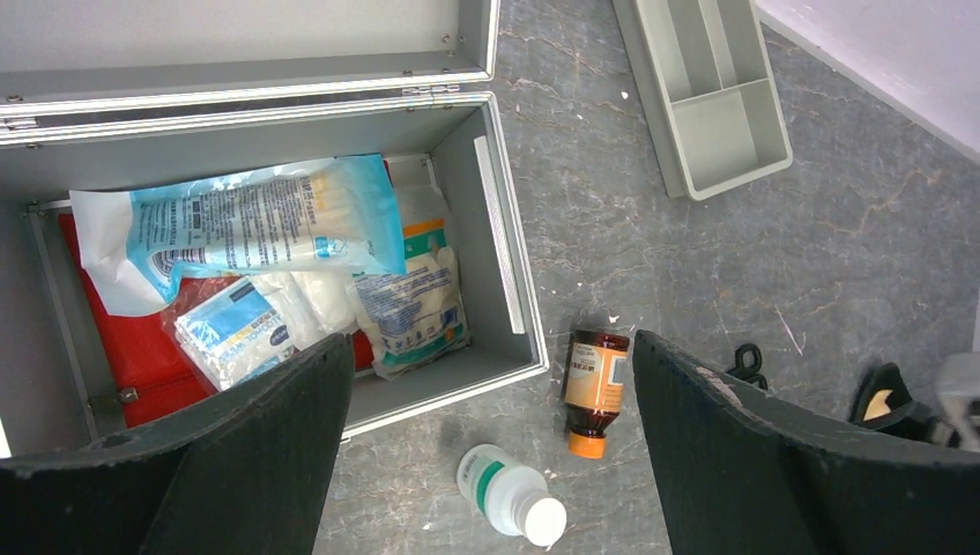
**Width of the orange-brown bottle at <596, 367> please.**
Something like 0.044 metres.

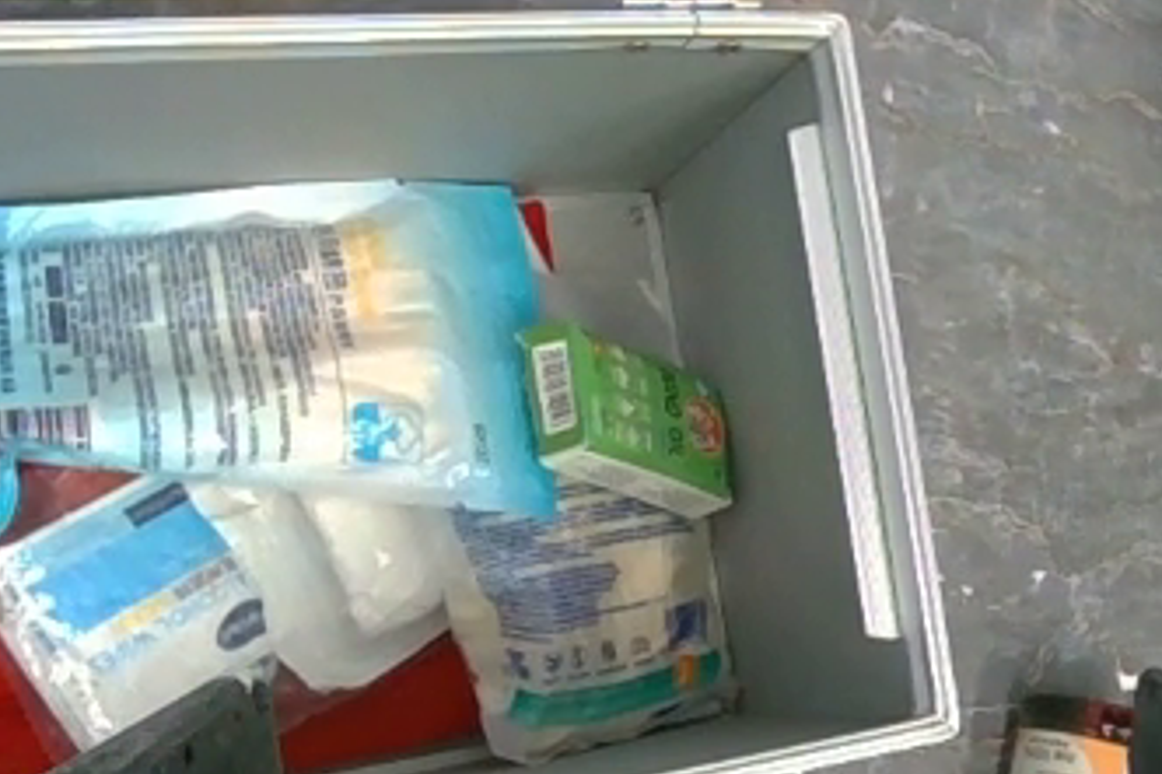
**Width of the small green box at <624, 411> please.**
Something like 0.034 metres.

